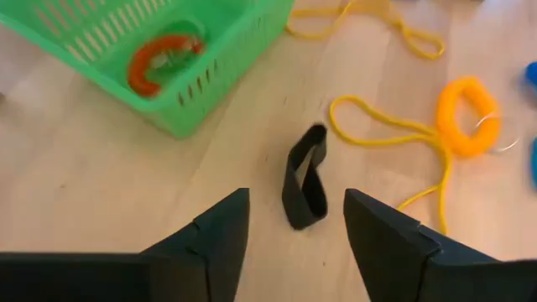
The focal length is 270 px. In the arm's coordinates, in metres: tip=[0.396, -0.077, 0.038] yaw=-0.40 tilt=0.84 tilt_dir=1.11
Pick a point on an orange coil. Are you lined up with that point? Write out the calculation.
Orange coil: at (467, 117)
Going straight down, the gripper lands at: (283, 227)
Error right in the picture: about 0.131 m
Error up in the picture: about 0.076 m
Picture right, in the arm's axes = (cos(yaw), sin(yaw)) = (cos(-0.40), sin(-0.40)) = (0.921, -0.389)
Picture up, in the arm's axes = (-sin(yaw), cos(yaw)) = (0.389, 0.921)
Move = error right * picture right + error up * picture up = 0.131 * (0.921, -0.389) + 0.076 * (0.389, 0.921) = (0.150, 0.019) m
Target = tip + move = (0.396, -0.077) + (0.150, 0.019) = (0.546, -0.058) m
Length of the move = sqrt(0.150^2 + 0.019^2) = 0.151 m
Lined up (within 0.02 m)? 0.151 >= 0.02, so no
